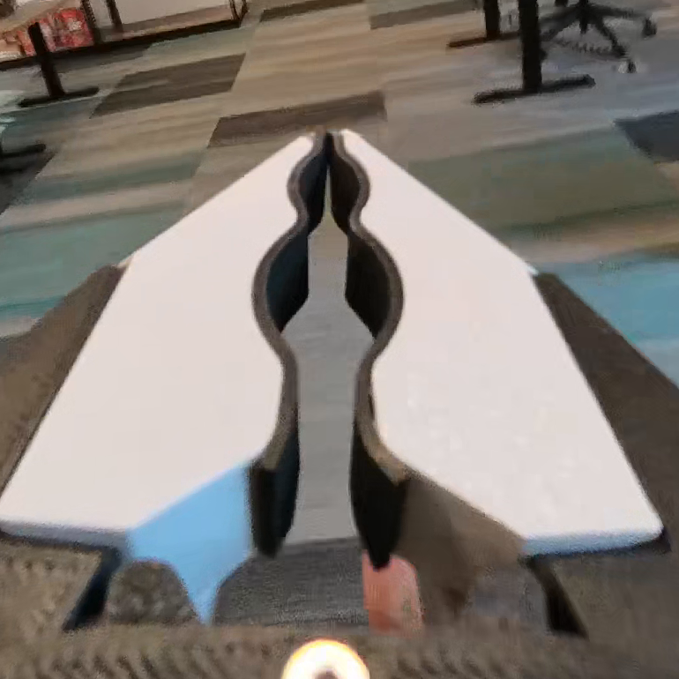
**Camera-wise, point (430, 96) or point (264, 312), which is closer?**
Going with point (264, 312).

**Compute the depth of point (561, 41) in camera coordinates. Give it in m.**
About 3.77 metres.

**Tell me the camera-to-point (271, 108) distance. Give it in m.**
It's roughly 3.74 metres from the lens.

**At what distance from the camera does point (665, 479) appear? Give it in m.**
0.07 metres, roughly.

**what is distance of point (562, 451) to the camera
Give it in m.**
Its depth is about 0.08 metres.

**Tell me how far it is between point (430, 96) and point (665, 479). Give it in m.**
3.65 metres or so.

